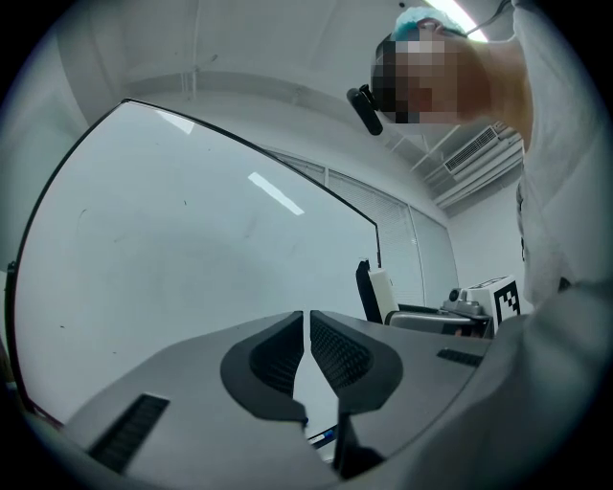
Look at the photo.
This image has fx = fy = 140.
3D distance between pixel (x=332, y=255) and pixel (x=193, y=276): 398mm
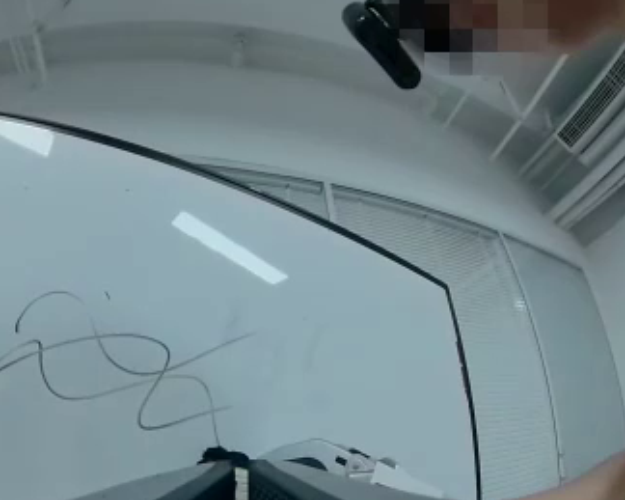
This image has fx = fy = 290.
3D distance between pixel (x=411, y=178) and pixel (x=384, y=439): 1535mm
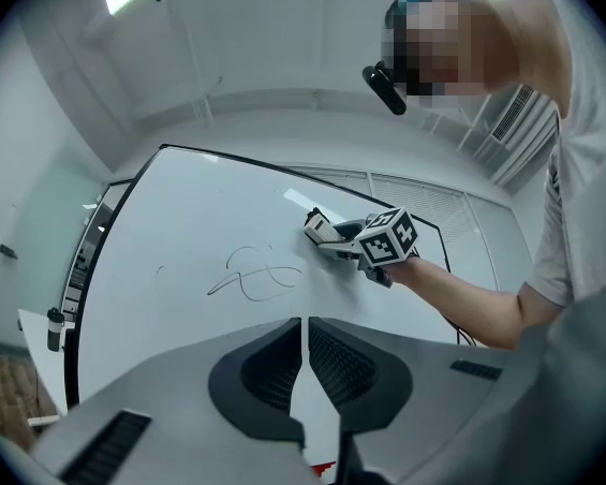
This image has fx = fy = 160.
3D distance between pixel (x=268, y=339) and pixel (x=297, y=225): 354mm
